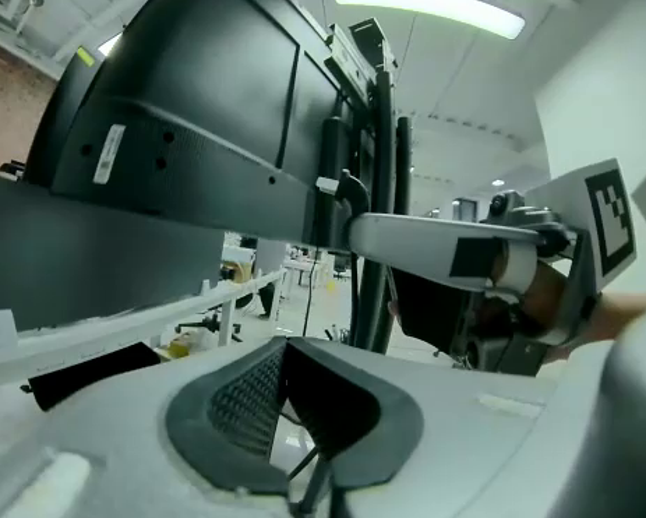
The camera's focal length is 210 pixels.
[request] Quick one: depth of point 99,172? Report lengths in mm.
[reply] Somewhere near 109 mm.
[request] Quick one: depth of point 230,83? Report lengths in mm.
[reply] Somewhere near 217 mm.
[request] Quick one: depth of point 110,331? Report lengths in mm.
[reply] Somewhere near 298 mm.
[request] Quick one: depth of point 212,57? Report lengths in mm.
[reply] Somewhere near 184 mm.
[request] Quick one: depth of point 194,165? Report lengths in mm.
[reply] Somewhere near 180 mm.
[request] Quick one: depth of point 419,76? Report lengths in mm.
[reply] Somewhere near 1616 mm.
